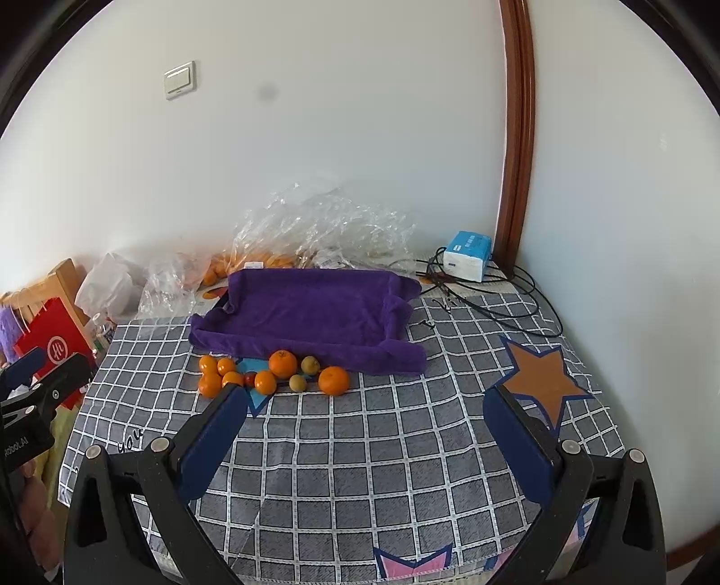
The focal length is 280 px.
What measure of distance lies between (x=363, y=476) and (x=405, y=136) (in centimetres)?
64.3

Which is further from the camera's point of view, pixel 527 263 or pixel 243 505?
pixel 527 263

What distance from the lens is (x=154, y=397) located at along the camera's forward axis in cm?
33.9

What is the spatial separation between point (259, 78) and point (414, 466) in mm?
759

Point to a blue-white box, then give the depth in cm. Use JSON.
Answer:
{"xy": [465, 255], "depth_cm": 54.3}

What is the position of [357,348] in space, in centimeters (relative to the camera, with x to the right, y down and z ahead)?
(-1.0, 5.7, 38.0)

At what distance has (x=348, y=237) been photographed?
1.967ft

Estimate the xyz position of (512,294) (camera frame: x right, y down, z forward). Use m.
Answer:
(0.308, -0.026, 0.524)

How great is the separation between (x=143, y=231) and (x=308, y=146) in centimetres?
53.8

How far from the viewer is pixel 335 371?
1.181 feet

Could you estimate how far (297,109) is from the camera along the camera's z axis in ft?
1.59

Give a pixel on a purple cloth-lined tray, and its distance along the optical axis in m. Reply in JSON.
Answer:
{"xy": [310, 311], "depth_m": 0.498}

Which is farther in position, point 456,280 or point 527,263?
point 527,263

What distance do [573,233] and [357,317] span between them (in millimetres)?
465

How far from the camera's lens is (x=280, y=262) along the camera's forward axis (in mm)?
597

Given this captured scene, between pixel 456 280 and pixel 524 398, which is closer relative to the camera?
pixel 524 398

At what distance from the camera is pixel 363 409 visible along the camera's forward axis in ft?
1.12

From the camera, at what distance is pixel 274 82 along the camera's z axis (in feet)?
1.43

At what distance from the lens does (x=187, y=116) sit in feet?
1.45
